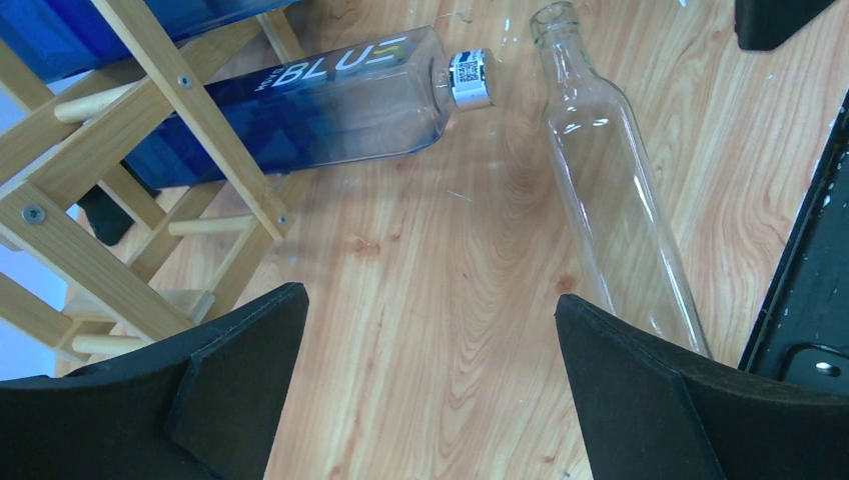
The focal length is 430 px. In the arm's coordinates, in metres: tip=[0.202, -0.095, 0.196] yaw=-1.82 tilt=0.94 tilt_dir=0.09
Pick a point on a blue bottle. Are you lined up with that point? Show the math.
Blue bottle: pixel (57, 32)
Where the gripper would land if lowered straight down: (539, 268)
Error right in the picture ~ -0.270 m
Error up in the picture ~ 0.149 m
Picture right, in the arm's axes = (cos(yaw), sin(yaw)) = (cos(-1.82), sin(-1.82)) = (-0.247, -0.969)
Picture up, in the arm's axes = (-sin(yaw), cos(yaw)) = (0.969, -0.247)
Move = error right * picture right + error up * picture up = -0.270 * (-0.247, -0.969) + 0.149 * (0.969, -0.247) = (0.211, 0.225) m
Goal = tip + move = (0.202, -0.095) + (0.211, 0.225) = (0.413, 0.130) m
Length of the move = sqrt(0.211**2 + 0.225**2) = 0.308 m
Lined up (within 0.02 m)? 0.308 >= 0.02, so no
